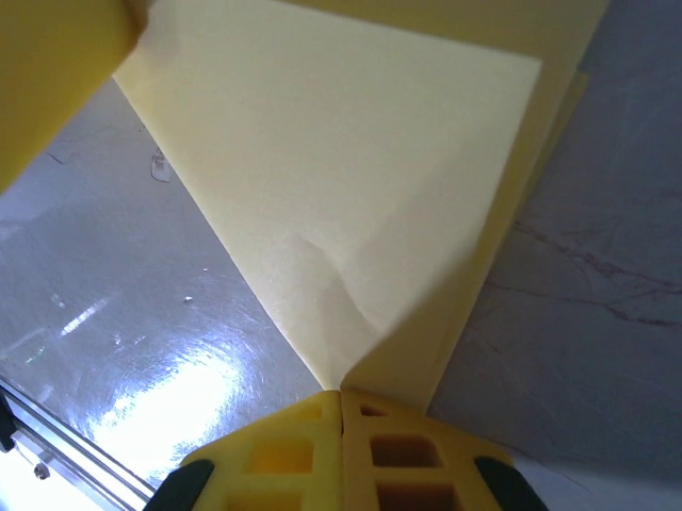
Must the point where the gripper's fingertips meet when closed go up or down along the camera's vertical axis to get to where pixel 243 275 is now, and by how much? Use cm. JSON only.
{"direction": "up", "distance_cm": 3.1}

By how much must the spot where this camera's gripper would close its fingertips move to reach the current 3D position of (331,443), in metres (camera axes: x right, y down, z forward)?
(-0.002, -0.005, -0.025)

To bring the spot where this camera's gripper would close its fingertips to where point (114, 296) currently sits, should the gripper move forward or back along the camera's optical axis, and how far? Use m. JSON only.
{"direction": "forward", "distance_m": 0.029}

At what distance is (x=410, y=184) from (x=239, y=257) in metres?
0.042

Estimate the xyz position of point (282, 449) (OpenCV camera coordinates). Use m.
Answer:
(-0.009, 0.033, 0.072)

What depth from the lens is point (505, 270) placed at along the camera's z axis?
0.200 feet

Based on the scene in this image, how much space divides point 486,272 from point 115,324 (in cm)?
11.6

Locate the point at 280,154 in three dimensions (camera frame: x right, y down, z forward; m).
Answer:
(-0.009, -0.017, 0.070)

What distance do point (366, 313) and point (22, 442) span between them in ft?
0.975

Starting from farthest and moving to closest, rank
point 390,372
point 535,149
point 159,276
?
1. point 159,276
2. point 390,372
3. point 535,149

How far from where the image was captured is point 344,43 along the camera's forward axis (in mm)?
56

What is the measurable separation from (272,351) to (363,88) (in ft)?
0.208

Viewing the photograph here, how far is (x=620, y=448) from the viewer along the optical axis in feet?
0.214

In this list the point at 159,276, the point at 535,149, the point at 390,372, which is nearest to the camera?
the point at 535,149

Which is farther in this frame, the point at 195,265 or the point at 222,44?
the point at 195,265

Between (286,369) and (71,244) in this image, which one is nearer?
(286,369)

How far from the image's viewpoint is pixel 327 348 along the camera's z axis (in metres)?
0.086

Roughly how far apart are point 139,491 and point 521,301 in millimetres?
216

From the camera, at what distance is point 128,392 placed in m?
0.151

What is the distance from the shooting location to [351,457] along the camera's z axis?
0.064 m

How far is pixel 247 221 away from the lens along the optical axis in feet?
0.266

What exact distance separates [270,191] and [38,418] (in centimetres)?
24.1

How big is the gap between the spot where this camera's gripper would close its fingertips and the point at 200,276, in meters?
0.045

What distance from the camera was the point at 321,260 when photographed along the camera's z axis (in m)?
0.076

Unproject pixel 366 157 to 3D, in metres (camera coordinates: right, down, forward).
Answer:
(0.004, -0.015, 0.063)

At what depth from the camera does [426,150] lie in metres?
0.058

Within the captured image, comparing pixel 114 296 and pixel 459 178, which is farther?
pixel 114 296
